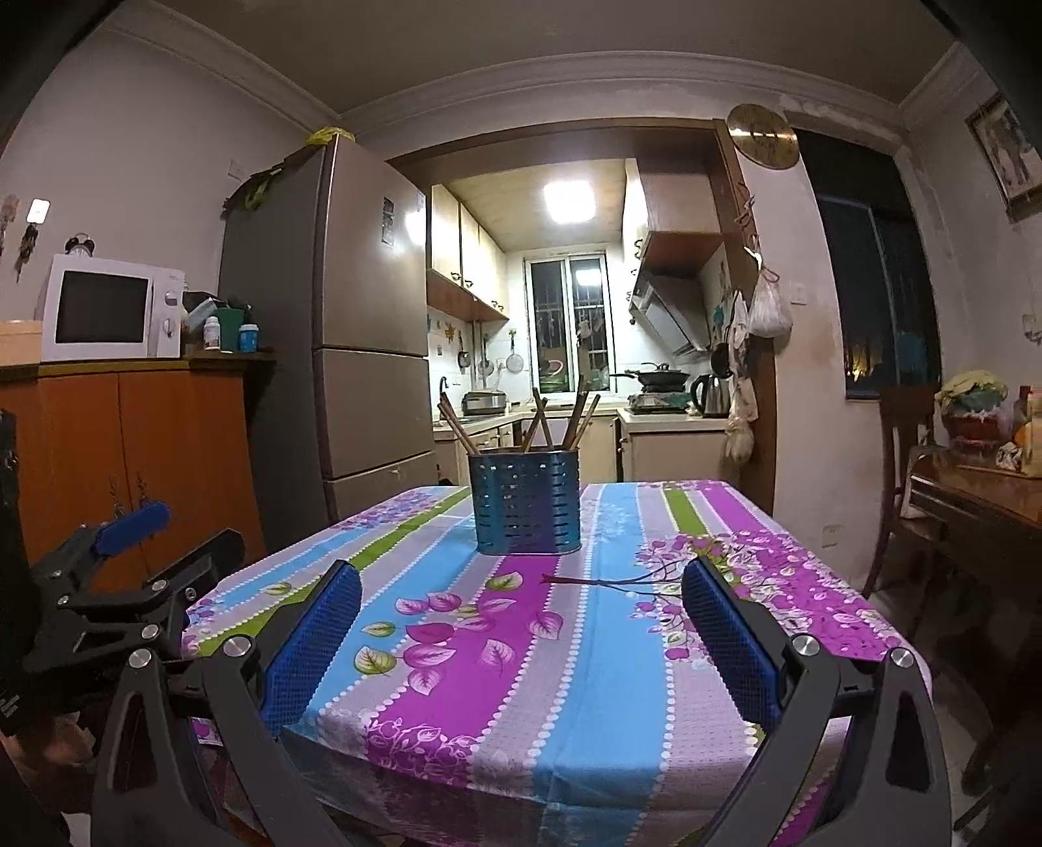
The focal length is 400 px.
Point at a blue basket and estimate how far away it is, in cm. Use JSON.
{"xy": [526, 495], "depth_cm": 52.1}
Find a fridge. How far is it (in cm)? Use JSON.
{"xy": [327, 262], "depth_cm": 91.1}
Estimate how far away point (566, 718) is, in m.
0.220
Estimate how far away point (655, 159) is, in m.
1.499
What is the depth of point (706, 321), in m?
2.131
